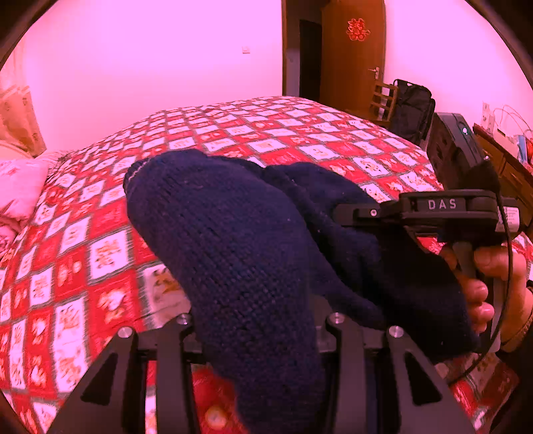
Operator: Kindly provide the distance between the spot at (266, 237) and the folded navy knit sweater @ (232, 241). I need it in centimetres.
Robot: 1.3 centimeters
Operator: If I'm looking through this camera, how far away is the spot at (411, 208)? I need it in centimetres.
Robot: 10.3 centimeters
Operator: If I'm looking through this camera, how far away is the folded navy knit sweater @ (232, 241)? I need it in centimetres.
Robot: 7.4 centimeters
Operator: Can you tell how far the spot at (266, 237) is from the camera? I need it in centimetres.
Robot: 7.9 centimeters
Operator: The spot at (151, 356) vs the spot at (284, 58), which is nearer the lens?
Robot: the spot at (151, 356)
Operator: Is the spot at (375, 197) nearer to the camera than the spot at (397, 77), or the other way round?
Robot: the spot at (375, 197)
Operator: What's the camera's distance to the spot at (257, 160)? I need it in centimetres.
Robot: 43.1 centimeters
